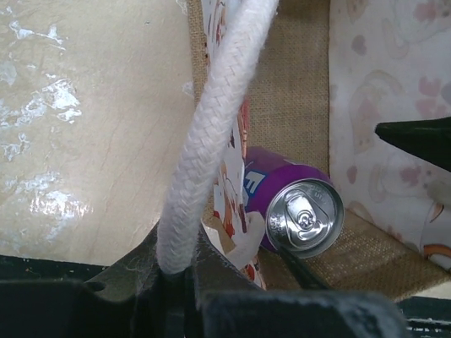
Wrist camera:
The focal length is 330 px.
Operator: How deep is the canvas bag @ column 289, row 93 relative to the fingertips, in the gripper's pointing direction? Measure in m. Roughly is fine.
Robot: Approximately 0.18 meters.
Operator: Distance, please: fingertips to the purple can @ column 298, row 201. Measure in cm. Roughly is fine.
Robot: Approximately 9 centimeters.
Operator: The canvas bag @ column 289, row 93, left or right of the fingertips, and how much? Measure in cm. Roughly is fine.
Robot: Right by 9 centimeters.
